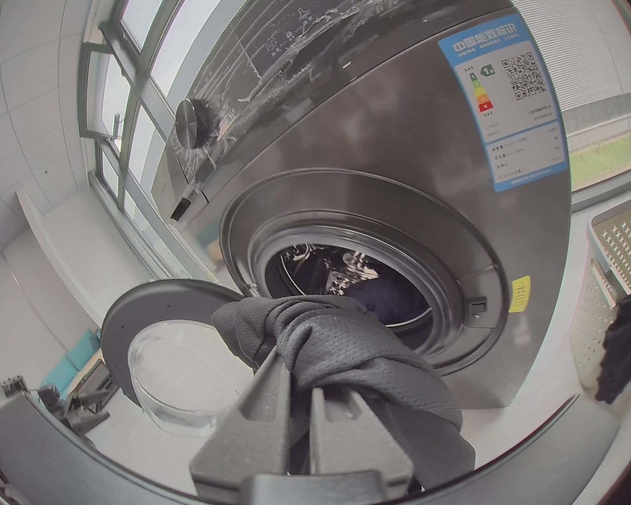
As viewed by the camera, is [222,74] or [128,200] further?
[128,200]

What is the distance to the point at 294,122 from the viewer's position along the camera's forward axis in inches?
5.69

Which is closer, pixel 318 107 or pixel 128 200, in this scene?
pixel 318 107

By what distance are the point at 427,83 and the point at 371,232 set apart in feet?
0.445

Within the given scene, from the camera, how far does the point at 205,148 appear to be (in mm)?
190

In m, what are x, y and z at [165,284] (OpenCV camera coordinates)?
(-0.289, 0.068, 0.328)

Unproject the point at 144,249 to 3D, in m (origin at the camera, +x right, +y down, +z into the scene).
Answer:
(-3.022, -0.004, 2.836)

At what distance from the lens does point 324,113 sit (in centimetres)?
13.2

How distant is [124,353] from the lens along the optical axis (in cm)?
30.6

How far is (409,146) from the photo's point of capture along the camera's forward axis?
0.126 metres

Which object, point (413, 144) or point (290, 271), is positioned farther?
point (290, 271)

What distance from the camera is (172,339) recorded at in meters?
0.329

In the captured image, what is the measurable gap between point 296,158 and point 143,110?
1.998m

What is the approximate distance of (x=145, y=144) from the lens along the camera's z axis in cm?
135.4

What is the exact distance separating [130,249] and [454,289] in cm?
420.1

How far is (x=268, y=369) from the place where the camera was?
0.070 m

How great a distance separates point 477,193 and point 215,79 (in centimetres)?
24.8

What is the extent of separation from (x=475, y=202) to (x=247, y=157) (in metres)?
0.209

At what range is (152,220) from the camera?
209.6 cm

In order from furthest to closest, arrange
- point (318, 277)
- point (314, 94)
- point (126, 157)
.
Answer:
point (126, 157) → point (318, 277) → point (314, 94)

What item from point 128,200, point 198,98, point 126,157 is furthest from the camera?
point 128,200

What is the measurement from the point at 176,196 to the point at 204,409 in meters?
0.523

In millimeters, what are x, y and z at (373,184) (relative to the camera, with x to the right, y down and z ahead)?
(49, -56, 159)
